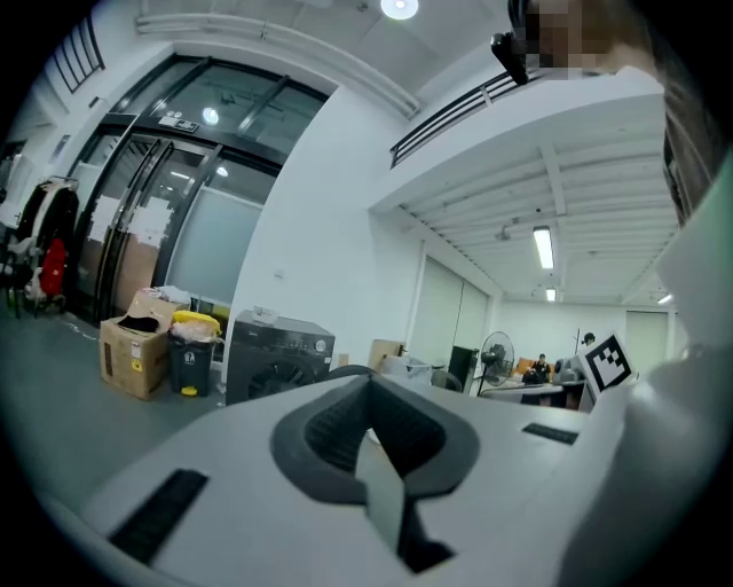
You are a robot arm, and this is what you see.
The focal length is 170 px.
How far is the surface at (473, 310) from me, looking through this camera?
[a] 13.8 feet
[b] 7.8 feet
a
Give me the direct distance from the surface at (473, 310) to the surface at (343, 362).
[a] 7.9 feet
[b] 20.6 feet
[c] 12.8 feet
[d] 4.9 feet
c
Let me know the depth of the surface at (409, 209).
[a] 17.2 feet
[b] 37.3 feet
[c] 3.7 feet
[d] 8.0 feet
d
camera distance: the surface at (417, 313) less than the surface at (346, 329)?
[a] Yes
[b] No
b
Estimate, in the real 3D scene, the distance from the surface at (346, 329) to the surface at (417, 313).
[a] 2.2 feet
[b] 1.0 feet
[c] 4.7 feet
c
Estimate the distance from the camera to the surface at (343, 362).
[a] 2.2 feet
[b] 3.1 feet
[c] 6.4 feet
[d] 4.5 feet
c
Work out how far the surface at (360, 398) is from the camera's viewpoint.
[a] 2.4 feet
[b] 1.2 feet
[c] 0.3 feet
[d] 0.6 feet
c
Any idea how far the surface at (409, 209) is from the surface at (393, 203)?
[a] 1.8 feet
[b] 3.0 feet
a
